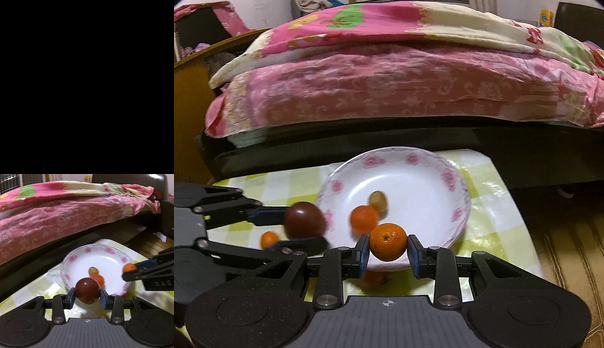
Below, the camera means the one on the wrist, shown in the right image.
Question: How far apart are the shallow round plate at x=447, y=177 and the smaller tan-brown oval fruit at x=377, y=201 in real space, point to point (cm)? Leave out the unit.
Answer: 9.4

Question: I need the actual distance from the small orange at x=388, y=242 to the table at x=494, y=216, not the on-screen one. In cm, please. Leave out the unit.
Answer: 16.1

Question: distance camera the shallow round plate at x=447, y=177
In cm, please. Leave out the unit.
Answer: 26.0

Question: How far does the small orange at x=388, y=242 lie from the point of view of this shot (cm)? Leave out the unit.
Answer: 13.9

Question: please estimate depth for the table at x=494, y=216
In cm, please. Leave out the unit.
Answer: 23.1

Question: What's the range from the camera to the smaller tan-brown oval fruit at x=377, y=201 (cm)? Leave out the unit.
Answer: 24.0

